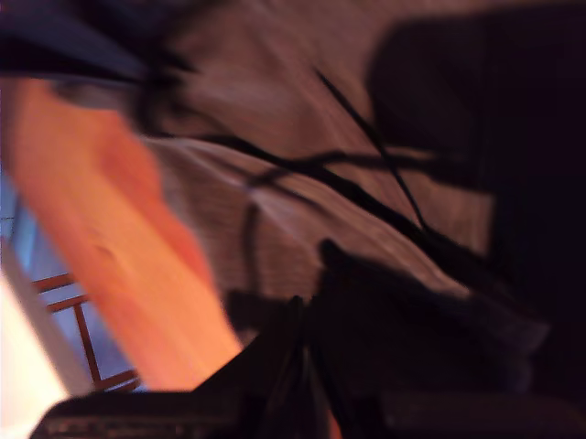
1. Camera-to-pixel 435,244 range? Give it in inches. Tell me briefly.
5.2 inches from the camera.
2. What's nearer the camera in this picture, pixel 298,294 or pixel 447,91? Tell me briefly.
Should be pixel 447,91.
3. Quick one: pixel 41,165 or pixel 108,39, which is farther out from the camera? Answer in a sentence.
The more distant is pixel 41,165.
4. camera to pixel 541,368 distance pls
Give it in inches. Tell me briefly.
Roughly 4.6 inches from the viewpoint.
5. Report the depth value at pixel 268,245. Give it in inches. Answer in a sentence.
The depth is 7.1 inches.
